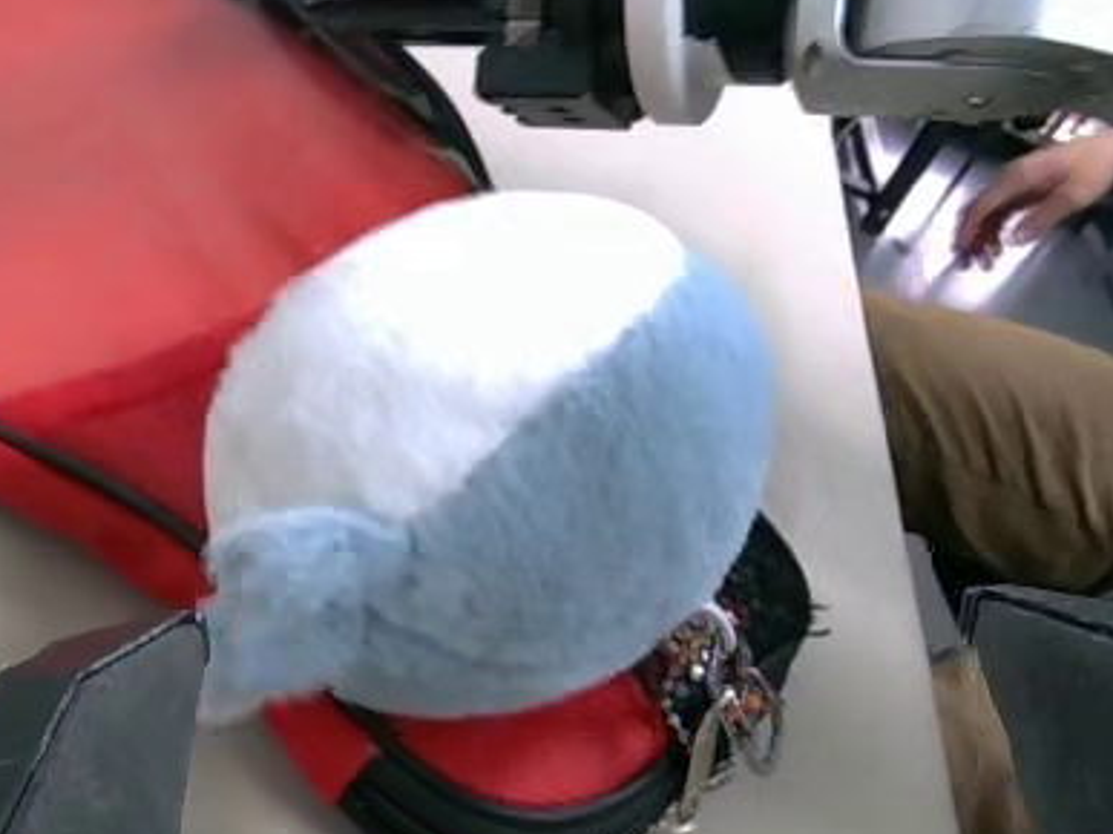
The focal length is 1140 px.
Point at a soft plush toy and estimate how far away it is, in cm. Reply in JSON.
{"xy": [487, 447], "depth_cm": 13.7}
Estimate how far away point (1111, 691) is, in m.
0.083
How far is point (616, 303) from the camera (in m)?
0.148
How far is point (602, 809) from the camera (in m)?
0.187
